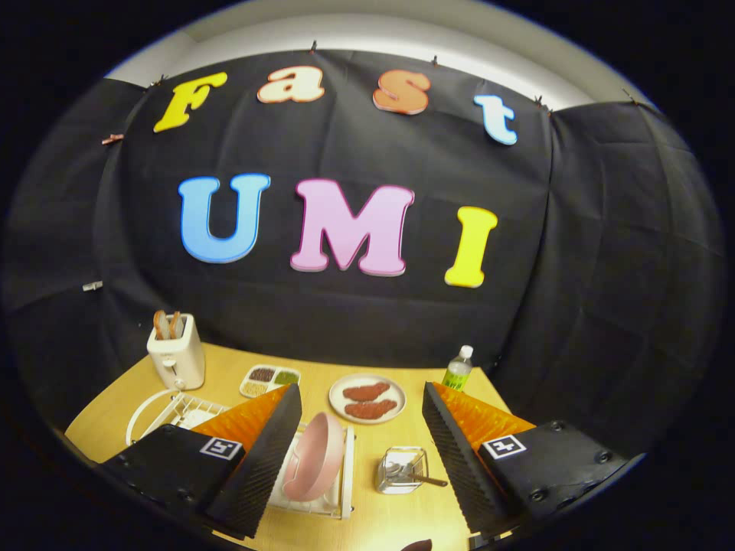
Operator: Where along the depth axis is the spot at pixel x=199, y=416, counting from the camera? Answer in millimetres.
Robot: 365 mm or so.
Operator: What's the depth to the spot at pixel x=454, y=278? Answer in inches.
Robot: 30.9 in or so.
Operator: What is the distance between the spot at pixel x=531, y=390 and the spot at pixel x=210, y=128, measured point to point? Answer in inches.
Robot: Somewhere around 63.8 in.
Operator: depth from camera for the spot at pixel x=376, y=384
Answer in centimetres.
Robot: Depth: 61.0 cm.
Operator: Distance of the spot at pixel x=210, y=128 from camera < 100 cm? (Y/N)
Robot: Y
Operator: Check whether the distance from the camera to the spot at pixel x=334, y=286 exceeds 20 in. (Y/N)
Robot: Y
